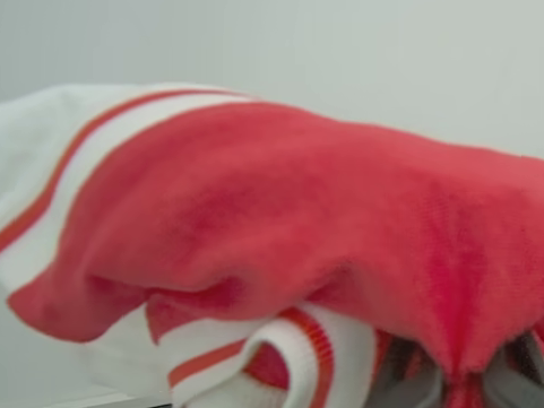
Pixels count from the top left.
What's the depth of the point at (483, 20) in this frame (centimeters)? The point at (483, 20) sits about 63.1 cm away.
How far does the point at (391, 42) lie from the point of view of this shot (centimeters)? 63.8 cm, roughly.
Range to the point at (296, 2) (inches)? Its depth is about 24.2 in.
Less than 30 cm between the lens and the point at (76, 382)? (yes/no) No.
